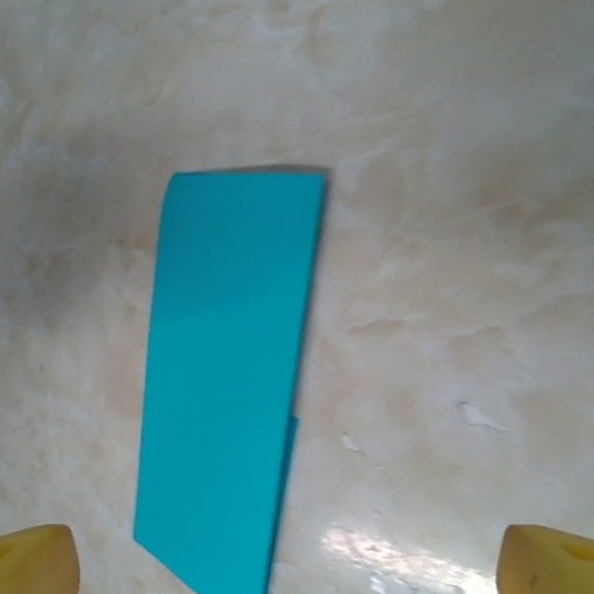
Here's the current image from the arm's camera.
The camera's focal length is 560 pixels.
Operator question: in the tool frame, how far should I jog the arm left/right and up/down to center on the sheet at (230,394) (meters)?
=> Left by 0.025 meters, then down by 0.062 meters.
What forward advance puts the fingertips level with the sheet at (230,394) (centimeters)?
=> Roughly 15.4 centimeters.
